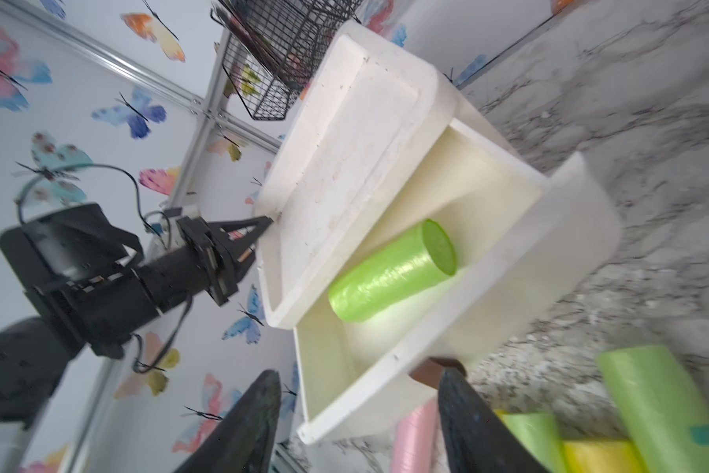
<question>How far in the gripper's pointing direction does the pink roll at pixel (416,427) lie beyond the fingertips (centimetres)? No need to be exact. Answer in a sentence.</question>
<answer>Projected onto the approach axis, the distance from the fingertips to the pink roll at pixel (416,427) comes to 14cm.</answer>
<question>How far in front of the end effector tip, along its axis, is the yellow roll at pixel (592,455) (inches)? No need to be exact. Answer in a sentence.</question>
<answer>To be level with the yellow roll at pixel (592,455), the gripper must still advance 2in.</answer>
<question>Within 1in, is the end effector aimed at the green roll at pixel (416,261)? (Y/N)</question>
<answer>N.</answer>
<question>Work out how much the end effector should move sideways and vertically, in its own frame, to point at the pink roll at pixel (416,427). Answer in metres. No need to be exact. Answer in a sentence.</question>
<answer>The sideways and vertical offset from the gripper's axis to the pink roll at pixel (416,427) is 0.08m to the right and 0.27m down.</answer>
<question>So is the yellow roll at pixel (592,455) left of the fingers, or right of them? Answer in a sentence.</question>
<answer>In this image, the yellow roll at pixel (592,455) sits on the gripper's right.</answer>
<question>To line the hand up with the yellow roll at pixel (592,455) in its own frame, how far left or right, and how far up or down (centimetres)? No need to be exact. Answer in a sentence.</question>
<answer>To line the gripper up with the yellow roll at pixel (592,455) in its own frame, it should move 20cm to the right and 16cm down.</answer>
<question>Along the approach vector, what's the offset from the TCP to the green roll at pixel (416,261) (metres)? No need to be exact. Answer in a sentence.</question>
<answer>Along the tool axis, the green roll at pixel (416,261) sits beyond the tool tip by 0.12m.</answer>
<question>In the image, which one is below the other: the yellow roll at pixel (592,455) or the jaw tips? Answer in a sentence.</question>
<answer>The yellow roll at pixel (592,455) appears below the jaw tips in the image.</answer>
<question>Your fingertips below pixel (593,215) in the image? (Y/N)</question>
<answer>Y.</answer>
